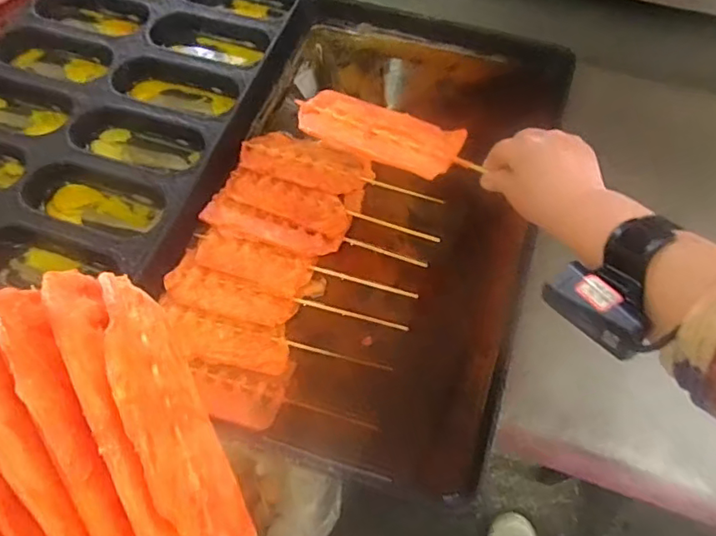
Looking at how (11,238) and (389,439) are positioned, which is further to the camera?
(11,238)

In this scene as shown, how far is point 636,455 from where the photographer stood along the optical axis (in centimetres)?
54.8

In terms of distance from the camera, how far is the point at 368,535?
1204 millimetres

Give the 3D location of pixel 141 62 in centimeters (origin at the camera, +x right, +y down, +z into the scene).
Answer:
(-29.6, -28.5, 76.9)

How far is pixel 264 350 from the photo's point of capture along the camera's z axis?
60.1 centimetres

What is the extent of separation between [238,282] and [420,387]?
0.763ft

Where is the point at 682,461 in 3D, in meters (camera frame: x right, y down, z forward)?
(0.326, 0.193, 0.546)

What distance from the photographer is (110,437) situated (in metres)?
0.276

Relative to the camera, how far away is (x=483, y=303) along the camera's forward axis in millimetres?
609

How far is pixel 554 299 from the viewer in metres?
0.378

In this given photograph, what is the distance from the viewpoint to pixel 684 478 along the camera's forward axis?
1.771 feet

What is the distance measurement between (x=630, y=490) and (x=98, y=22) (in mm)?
965

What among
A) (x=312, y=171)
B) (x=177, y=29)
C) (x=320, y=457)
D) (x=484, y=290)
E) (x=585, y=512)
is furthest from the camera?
(x=585, y=512)

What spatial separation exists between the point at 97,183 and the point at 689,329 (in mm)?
668

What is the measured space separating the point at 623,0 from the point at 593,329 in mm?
766

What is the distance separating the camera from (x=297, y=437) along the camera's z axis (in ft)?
1.843

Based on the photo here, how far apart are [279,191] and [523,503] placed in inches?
35.66

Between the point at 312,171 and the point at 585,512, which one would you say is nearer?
the point at 312,171

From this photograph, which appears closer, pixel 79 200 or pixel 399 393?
pixel 399 393

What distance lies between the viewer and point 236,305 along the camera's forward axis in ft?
2.037

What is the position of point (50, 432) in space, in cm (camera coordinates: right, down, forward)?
(-14.0, 7.5, 27.0)

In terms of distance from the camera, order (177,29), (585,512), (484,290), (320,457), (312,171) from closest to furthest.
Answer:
(320,457) → (484,290) → (312,171) → (177,29) → (585,512)

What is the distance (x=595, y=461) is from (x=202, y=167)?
0.544 m
